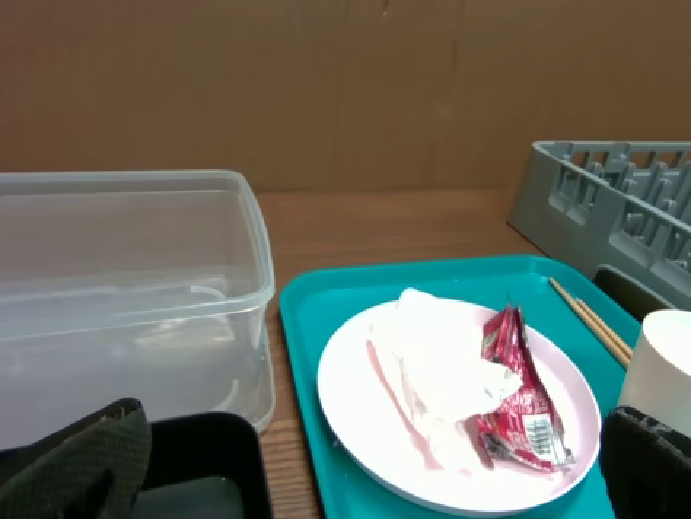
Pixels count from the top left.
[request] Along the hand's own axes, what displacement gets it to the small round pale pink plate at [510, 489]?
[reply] right: 76 mm, down: 163 mm, forward: 111 mm
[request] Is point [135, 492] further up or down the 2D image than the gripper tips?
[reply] down
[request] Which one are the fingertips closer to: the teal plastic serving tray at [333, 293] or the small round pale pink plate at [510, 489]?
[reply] the small round pale pink plate
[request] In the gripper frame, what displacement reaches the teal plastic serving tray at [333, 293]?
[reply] left: 40 mm, down: 144 mm, forward: 297 mm
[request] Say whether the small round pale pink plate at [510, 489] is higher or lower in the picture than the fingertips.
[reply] lower
